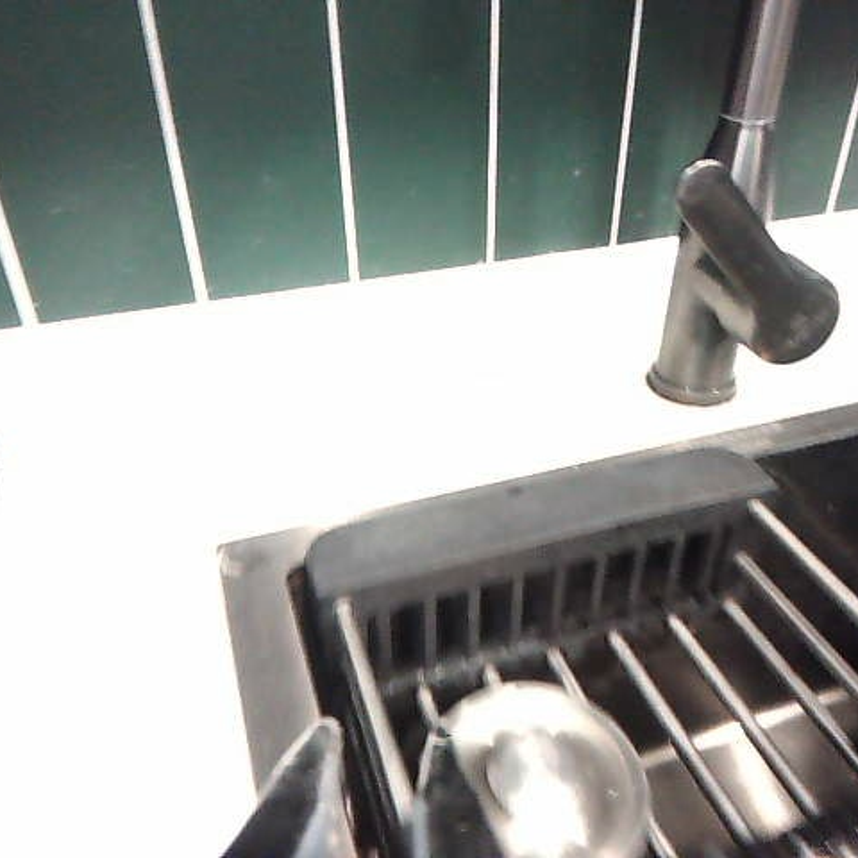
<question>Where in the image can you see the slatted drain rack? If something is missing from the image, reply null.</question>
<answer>x=731, y=678</answer>
